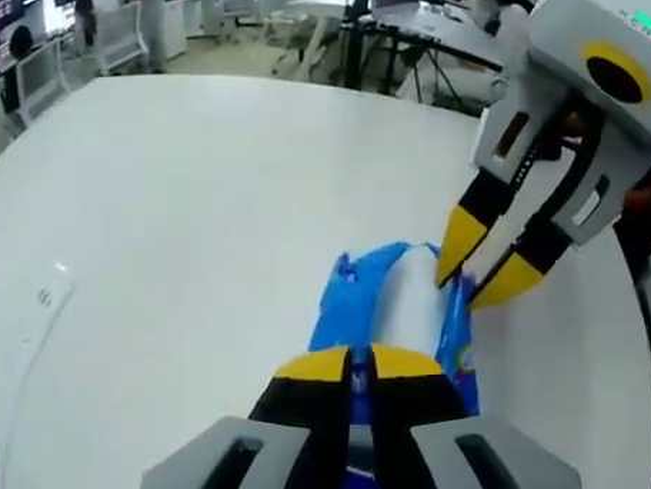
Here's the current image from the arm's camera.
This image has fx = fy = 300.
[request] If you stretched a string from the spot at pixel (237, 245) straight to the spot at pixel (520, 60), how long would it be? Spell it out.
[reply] Twenty-four centimetres.
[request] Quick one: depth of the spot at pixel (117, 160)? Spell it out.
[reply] Thirty-two centimetres.
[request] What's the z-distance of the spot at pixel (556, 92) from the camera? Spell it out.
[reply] Nine centimetres.
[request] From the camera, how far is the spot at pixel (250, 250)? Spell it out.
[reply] Twenty-four centimetres.
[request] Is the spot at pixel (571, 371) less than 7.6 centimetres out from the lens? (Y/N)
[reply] N.
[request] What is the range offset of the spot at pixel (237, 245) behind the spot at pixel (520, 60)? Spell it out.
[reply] Fifteen centimetres.
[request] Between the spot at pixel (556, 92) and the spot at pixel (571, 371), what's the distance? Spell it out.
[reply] Twenty-one centimetres.
